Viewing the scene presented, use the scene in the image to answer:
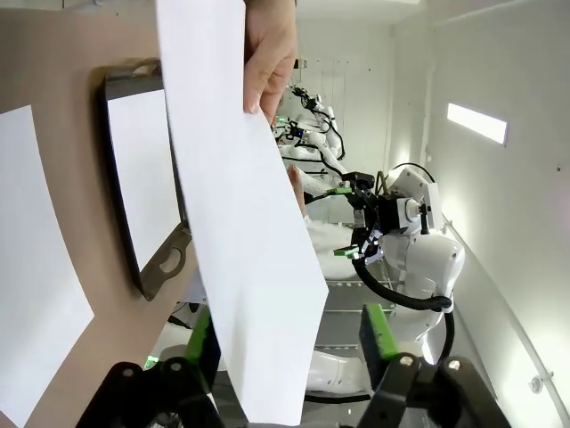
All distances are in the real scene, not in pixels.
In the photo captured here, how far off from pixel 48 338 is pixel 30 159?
0.210 m

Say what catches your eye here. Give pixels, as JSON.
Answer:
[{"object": "sheet", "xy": [240, 222]}]

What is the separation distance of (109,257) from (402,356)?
46.8cm

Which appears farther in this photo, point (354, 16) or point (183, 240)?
point (354, 16)

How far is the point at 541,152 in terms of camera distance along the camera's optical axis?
1635mm

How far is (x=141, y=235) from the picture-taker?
0.540m

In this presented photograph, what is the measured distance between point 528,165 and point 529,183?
5.10 inches

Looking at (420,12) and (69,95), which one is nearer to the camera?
(69,95)

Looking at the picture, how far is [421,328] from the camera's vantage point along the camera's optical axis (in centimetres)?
69.4

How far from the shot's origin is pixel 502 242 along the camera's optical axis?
215.0 cm

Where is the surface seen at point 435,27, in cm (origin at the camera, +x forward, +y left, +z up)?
(298.8, -170.6, 238.0)

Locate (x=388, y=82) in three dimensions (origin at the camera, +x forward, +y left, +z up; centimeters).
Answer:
(475.8, -162.6, 242.4)

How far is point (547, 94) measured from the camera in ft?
4.844

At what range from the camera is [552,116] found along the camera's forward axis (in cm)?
146.9

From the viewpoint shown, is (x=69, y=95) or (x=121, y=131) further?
(x=121, y=131)

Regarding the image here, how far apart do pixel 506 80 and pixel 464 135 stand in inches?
33.16

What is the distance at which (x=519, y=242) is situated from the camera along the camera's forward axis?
1924 millimetres

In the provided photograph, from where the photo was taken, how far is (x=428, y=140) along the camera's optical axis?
359.4 cm
